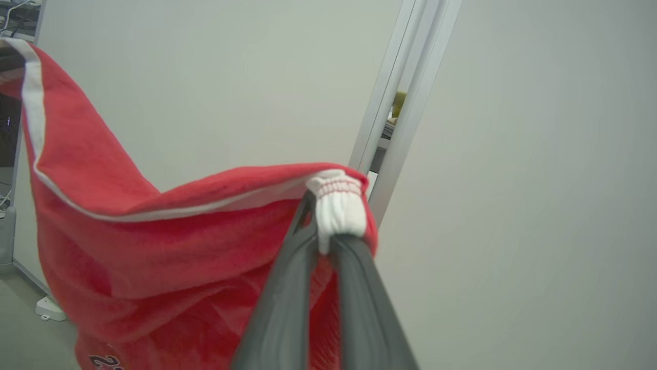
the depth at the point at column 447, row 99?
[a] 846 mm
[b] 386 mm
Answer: [b]
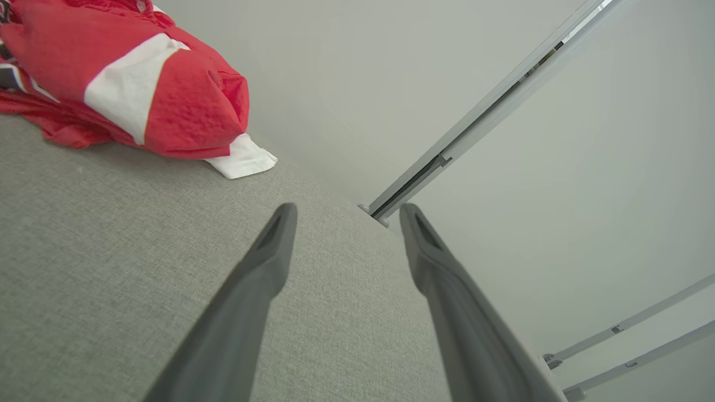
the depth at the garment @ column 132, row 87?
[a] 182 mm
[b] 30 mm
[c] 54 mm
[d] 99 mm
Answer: [a]
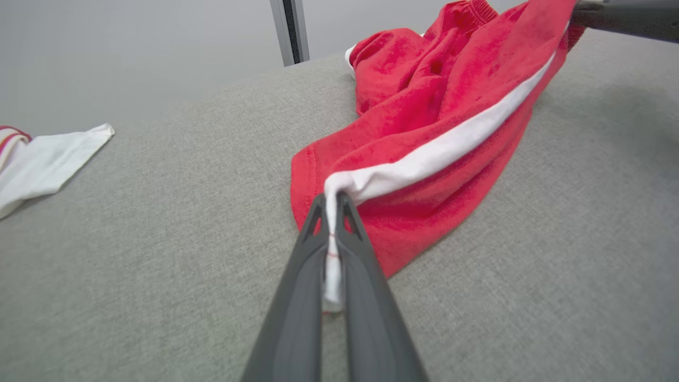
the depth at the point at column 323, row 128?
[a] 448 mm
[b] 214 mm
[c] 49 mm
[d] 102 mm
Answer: [b]
